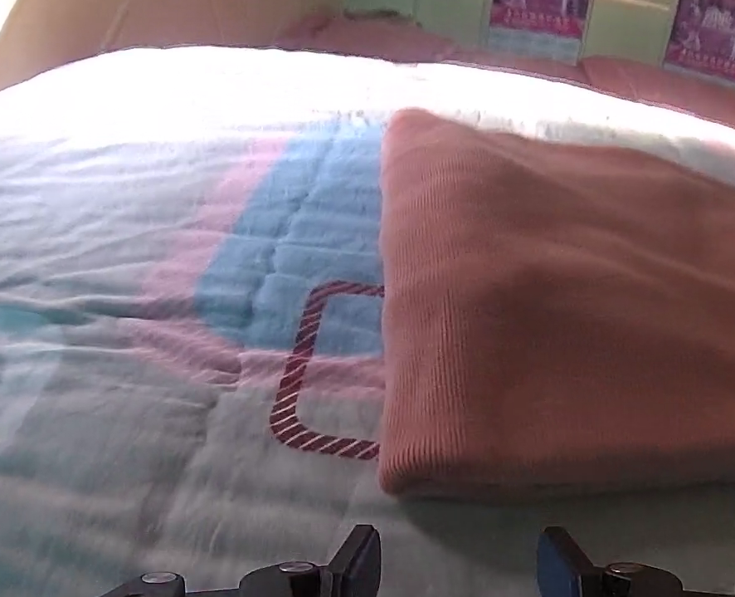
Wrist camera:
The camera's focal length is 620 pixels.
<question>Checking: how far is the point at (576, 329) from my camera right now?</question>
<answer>23.6 cm</answer>
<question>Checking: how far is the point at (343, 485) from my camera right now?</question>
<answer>22.1 cm</answer>
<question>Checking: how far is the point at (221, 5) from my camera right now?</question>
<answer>129.4 cm</answer>
